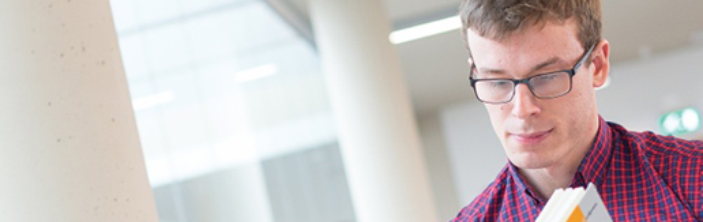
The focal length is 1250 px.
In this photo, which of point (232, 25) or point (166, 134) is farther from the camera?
point (232, 25)

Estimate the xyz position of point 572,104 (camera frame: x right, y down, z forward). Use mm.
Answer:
(291, -9, 1668)

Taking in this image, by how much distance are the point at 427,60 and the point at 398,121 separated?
4.14 metres

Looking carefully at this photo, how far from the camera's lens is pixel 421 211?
7.75m

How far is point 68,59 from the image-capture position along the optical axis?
2439 millimetres

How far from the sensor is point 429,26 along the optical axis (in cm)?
1028

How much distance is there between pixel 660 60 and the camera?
14.4 m

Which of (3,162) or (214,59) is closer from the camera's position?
(3,162)

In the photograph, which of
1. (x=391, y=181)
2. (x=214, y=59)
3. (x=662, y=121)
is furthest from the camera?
(x=662, y=121)

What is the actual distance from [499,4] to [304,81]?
772cm

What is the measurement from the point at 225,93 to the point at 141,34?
1.18 metres

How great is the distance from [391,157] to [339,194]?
6.46 feet

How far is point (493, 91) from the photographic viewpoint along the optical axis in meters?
1.68

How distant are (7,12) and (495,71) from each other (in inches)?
45.0

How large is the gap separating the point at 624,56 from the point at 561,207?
12.8 metres

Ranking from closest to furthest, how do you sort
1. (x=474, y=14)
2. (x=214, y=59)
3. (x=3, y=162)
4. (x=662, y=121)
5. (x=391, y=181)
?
(x=474, y=14), (x=3, y=162), (x=214, y=59), (x=391, y=181), (x=662, y=121)

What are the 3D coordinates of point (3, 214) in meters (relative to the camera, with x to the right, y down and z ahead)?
(-0.66, 0.20, 2.34)

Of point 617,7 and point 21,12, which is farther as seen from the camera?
point 617,7

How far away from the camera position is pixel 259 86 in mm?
7338

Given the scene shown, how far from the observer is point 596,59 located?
1725mm

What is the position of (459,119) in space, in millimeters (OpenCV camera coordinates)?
(1304, 100, 15197)

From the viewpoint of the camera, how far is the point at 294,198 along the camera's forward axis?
809 centimetres

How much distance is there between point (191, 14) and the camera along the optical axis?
20.0 ft
